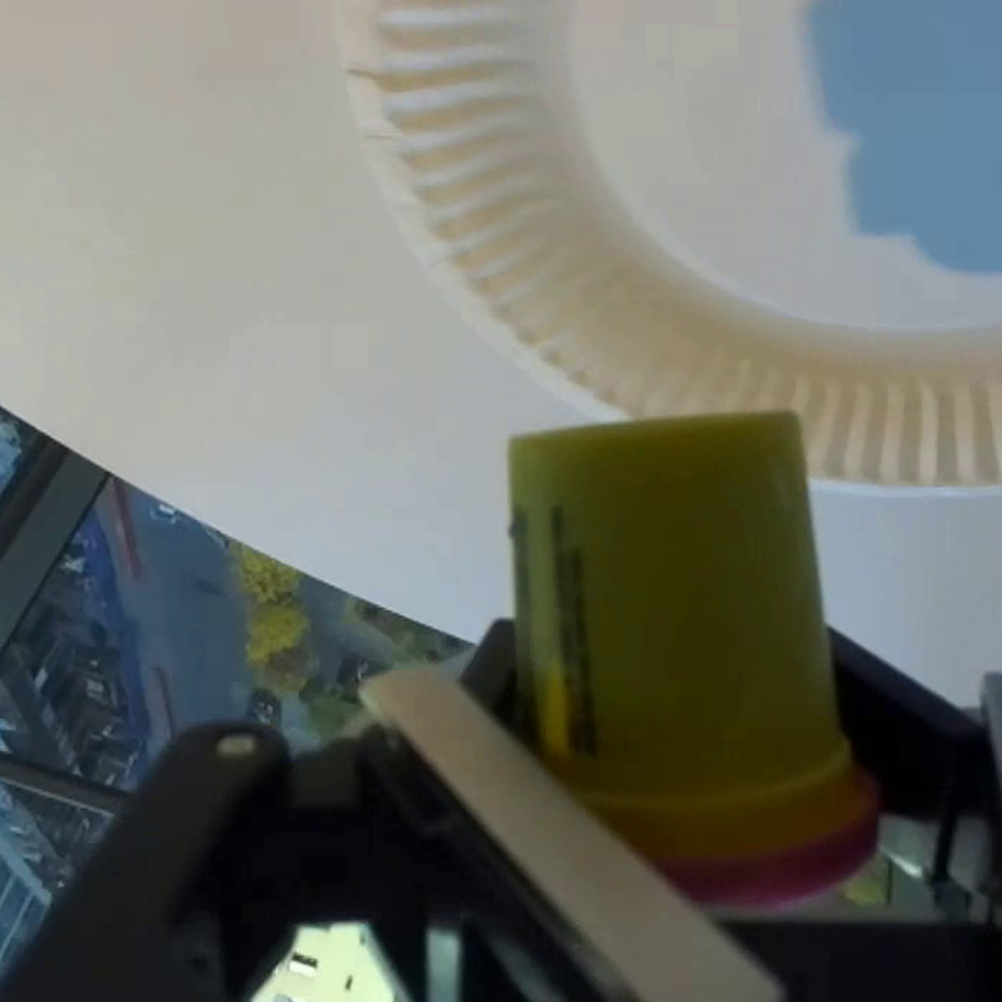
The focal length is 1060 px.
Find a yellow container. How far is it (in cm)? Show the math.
Location: (674, 659)
Opposite edges: (522, 693), (824, 631)
Span in the image = sqrt((824 - 522)^2 + (693 - 631)^2) = 308 px
Physical span ≈ 3.7 cm
Depth = focal length * physical span / span in the image = 1060 * 3.7 / 308 = 12.7 cm
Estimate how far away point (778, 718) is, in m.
0.121
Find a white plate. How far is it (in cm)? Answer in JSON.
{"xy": [970, 225], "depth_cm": 22.6}
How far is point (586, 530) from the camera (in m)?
0.125
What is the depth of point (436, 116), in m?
0.234
